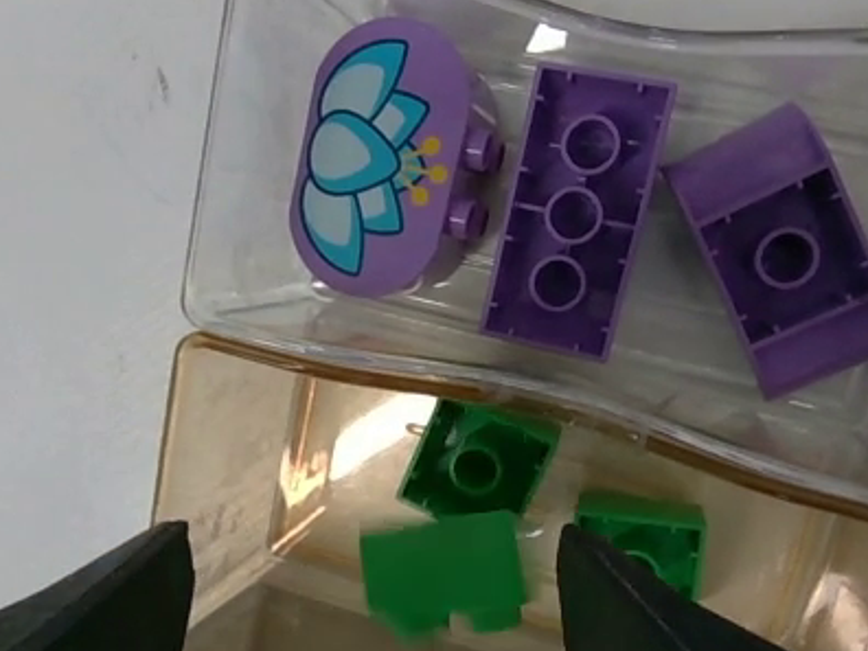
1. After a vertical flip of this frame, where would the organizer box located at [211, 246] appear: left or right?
left
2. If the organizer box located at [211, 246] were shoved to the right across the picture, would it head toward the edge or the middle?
the middle
